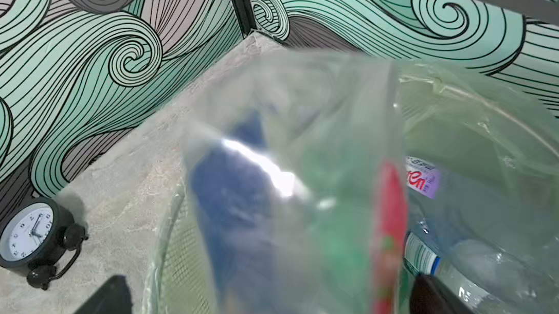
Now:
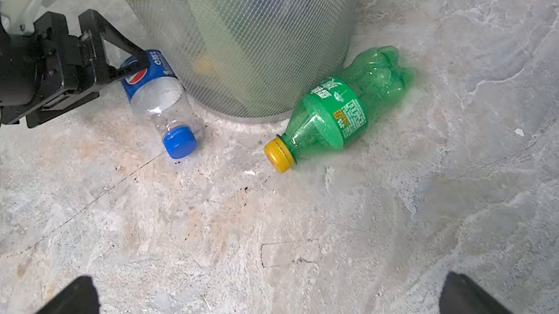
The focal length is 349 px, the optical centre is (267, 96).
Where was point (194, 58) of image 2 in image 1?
out of view
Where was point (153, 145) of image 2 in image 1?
out of view
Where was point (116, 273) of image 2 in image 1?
out of view
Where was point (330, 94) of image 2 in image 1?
out of view
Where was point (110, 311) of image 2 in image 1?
out of view
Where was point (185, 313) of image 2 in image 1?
out of view
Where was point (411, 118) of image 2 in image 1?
out of view
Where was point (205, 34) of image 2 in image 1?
out of view
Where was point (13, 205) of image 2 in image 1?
out of view
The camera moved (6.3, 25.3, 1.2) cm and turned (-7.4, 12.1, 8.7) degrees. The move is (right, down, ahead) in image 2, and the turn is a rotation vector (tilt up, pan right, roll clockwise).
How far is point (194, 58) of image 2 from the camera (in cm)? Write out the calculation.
Same point in image 1: out of view, so can't triangulate
Estimated depth ≈ 29.1 cm
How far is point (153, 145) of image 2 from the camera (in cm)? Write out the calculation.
Same point in image 1: out of view, so can't triangulate
Estimated depth ≈ 38.8 cm
